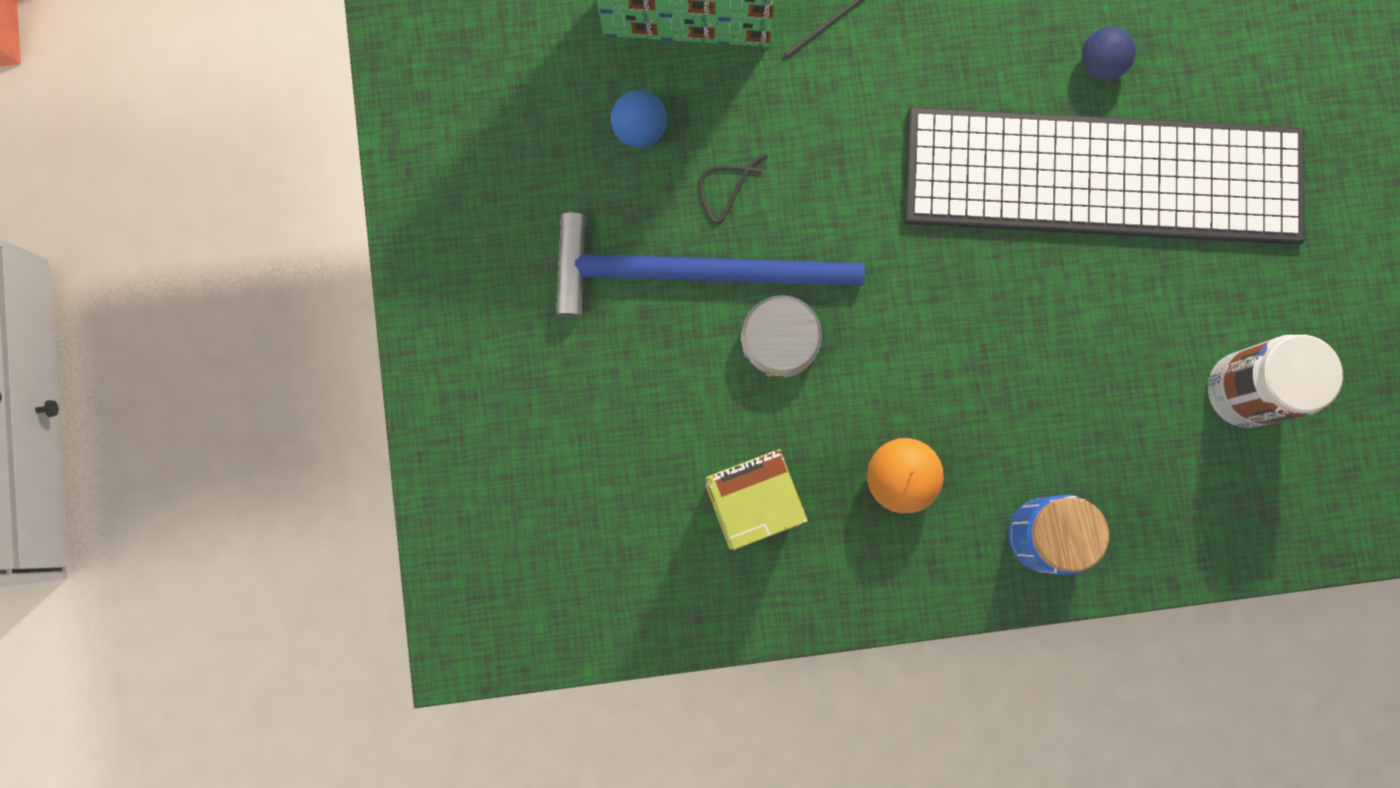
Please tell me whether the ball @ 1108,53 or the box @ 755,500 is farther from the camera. the ball
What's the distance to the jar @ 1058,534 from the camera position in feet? 3.9 ft
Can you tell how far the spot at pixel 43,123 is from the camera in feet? 6.6 ft
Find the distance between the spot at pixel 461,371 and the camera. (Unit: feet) 4.3 ft
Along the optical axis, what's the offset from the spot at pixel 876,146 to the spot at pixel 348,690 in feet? 1.8 ft
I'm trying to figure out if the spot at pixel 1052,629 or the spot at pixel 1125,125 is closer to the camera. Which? the spot at pixel 1125,125
